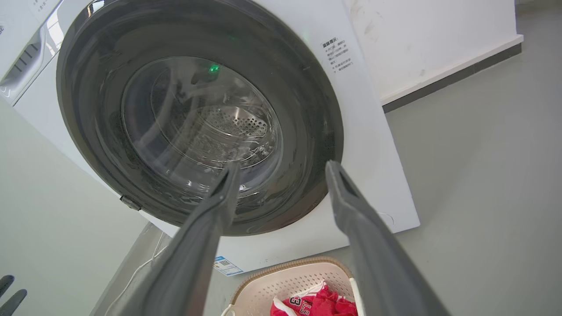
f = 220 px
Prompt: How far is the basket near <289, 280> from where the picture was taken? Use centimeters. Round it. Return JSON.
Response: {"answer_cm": 53}

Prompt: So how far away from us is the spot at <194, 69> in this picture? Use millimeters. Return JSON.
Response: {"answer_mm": 354}

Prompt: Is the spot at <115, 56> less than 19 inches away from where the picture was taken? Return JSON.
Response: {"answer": true}

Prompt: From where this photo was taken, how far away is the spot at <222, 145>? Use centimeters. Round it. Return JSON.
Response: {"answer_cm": 48}

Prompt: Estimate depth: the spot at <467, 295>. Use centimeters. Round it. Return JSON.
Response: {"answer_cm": 41}

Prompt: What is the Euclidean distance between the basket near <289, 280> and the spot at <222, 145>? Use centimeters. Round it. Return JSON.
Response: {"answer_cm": 37}

